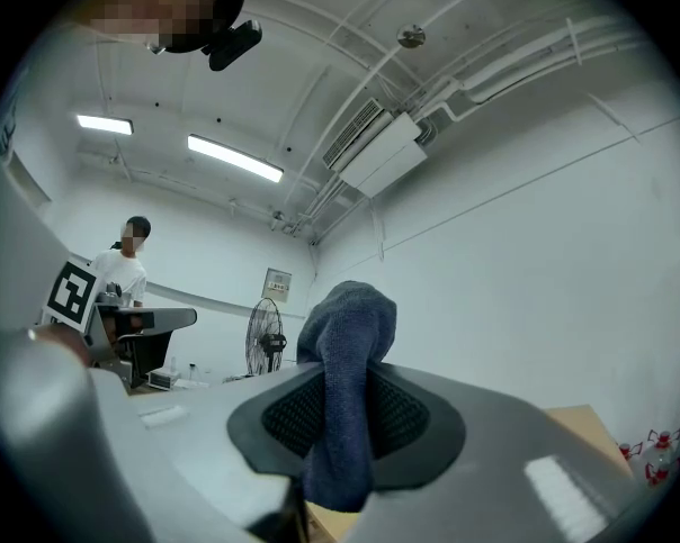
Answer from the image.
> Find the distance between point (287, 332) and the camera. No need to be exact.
Approx. 10 feet.
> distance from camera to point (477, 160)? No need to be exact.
Approx. 4 feet.
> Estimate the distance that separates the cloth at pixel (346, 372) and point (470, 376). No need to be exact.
Approx. 4 feet.
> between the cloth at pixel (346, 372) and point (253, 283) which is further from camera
Point (253, 283).
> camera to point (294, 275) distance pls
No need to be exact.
Approx. 11 feet.
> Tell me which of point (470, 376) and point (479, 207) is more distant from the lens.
Point (479, 207).
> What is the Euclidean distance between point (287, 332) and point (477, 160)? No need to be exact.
Approx. 12 feet.
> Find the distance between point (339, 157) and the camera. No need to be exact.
Approx. 6 feet.
